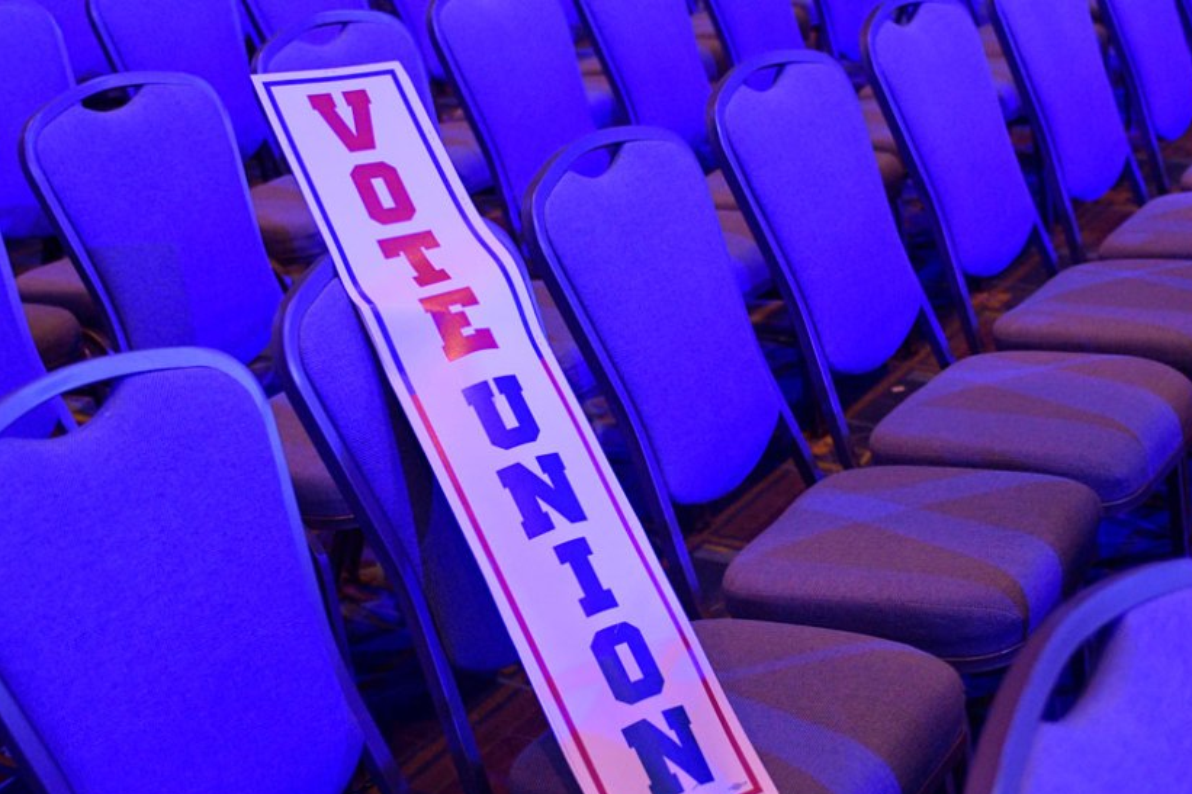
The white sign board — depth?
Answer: About 2.28 meters
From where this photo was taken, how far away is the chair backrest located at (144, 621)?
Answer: About 2.03 meters
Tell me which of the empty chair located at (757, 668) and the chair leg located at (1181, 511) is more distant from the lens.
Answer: The chair leg
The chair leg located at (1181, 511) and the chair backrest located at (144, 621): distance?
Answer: About 1.45 meters
